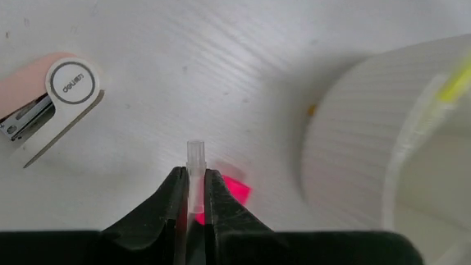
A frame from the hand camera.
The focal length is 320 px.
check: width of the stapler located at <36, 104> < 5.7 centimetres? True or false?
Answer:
True.
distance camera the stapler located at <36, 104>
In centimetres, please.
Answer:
16.1 centimetres.
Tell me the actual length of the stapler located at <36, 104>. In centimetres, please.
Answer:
5.4 centimetres.
